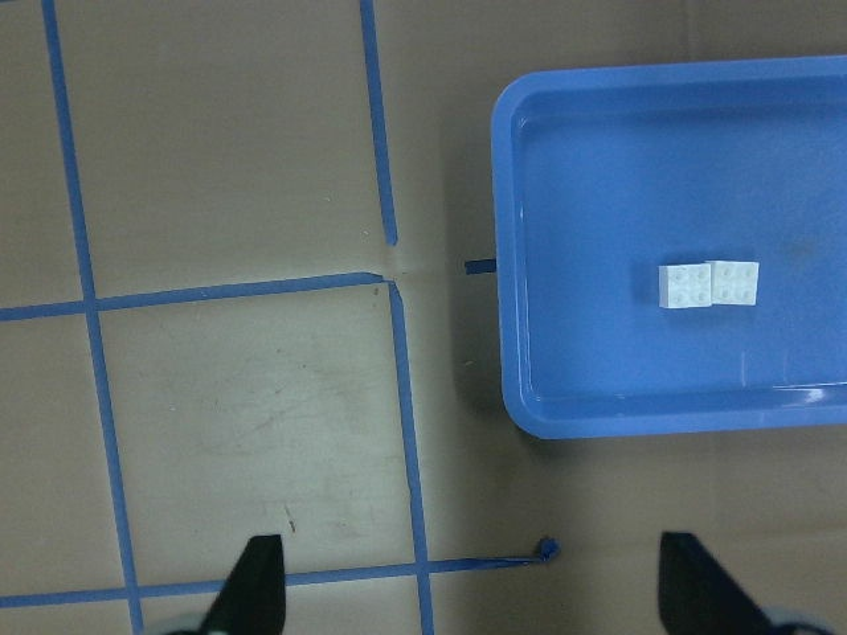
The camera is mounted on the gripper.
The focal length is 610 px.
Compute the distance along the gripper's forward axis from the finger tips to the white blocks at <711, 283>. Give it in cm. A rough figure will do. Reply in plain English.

For the fingertips to be even with the white blocks at <711, 283>, the arm must advance 30 centimetres.

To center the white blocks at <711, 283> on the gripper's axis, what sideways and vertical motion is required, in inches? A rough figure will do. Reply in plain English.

Aligning the claw with the white blocks at <711, 283> in the gripper frame takes 8 inches to the right and 2 inches up.

